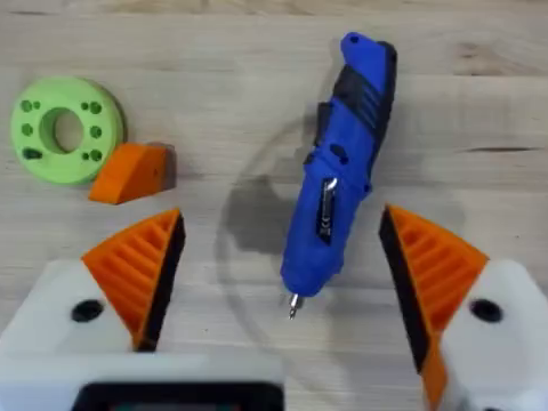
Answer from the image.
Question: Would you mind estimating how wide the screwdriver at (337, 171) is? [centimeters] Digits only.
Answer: 5.4

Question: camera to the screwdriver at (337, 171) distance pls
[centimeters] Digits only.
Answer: 31.0

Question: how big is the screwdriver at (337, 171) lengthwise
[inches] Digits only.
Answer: 7.9

